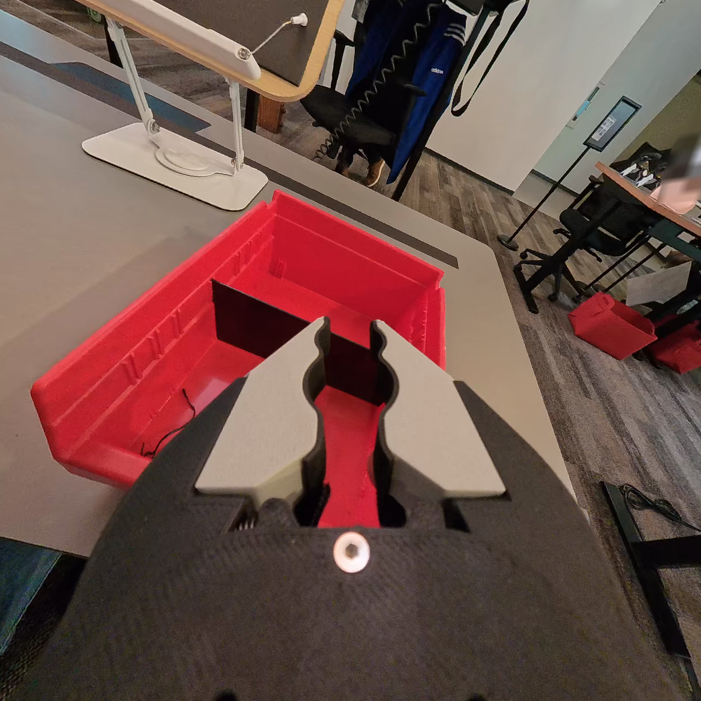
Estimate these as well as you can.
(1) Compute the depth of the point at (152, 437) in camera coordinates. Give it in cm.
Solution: Its depth is about 22.5 centimeters.
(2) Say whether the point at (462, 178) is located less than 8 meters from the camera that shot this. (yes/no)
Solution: Yes
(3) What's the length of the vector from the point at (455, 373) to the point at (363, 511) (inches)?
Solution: Approximately 9.2 inches.
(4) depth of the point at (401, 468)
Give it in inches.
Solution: It's 2.7 inches away.
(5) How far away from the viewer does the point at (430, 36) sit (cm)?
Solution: Its depth is about 151.7 centimeters.
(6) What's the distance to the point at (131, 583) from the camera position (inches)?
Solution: About 1.9 inches.
